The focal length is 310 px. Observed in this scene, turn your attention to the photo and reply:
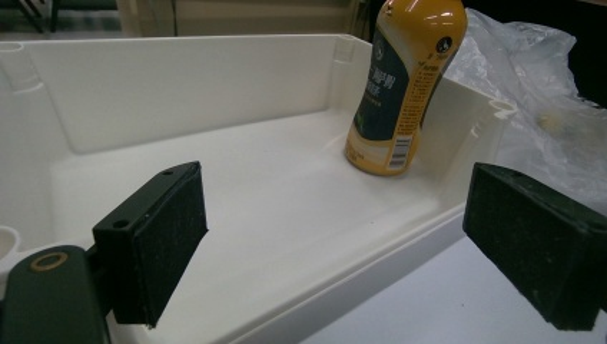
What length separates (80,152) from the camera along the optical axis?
0.794 feet

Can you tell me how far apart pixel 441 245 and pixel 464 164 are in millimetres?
71

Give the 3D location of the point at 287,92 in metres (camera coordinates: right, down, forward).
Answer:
(-0.016, -0.082, 0.323)

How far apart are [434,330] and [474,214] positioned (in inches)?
3.93

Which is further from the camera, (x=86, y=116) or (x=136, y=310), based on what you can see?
(x=86, y=116)

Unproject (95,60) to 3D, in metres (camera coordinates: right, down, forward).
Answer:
(-0.150, -0.080, 0.222)

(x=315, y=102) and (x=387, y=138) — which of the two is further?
(x=315, y=102)

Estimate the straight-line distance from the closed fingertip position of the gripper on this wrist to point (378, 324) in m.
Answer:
0.096

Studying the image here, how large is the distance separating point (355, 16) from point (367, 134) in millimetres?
1802

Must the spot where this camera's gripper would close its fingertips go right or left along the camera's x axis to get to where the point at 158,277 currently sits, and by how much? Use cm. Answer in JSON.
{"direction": "left", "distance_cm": 4.5}

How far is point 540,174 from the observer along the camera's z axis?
0.242 meters

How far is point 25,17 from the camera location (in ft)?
8.358

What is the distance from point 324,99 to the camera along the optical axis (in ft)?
1.152

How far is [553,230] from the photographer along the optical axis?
2.75 inches

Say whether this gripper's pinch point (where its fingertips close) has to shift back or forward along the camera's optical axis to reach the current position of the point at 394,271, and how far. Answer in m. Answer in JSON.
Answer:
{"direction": "forward", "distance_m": 0.069}

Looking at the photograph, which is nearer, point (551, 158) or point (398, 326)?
point (398, 326)

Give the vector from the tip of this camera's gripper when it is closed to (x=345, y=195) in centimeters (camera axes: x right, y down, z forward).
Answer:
(2.4, 1.2, 13.0)

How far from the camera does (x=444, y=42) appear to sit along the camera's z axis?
201mm

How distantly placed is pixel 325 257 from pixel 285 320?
0.190 feet

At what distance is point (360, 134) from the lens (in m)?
0.260

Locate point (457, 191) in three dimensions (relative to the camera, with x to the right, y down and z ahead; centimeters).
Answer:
(12.0, 1.5, 23.9)

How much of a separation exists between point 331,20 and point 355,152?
5.546 ft

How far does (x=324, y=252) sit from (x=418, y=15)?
162mm

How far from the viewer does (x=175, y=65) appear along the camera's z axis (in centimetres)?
25.4

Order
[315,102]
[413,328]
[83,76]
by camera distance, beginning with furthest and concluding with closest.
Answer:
[315,102] > [83,76] > [413,328]

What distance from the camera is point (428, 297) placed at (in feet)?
0.594

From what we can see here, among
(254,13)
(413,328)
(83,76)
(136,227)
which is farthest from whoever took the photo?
(254,13)
